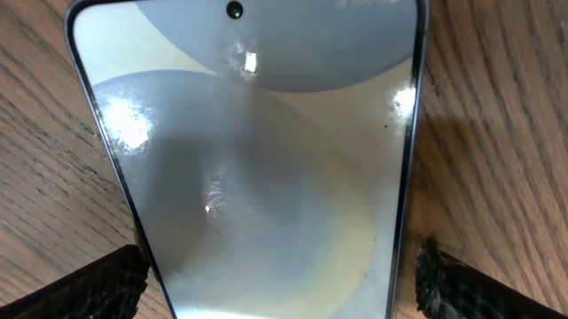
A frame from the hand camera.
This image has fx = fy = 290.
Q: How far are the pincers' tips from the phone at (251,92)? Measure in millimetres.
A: roughly 56 mm
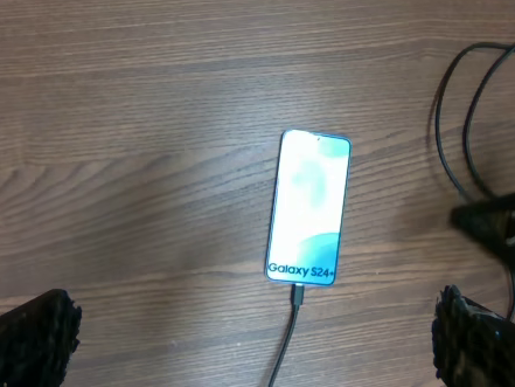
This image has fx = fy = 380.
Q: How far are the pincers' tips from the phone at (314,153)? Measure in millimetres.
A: roughly 318 mm
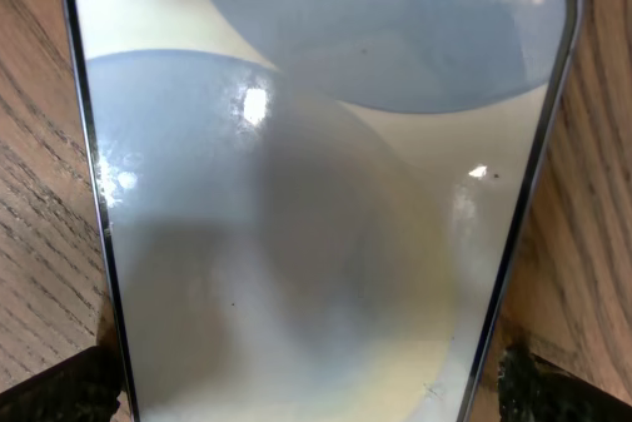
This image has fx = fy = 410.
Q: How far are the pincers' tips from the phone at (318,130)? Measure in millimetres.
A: roughly 56 mm
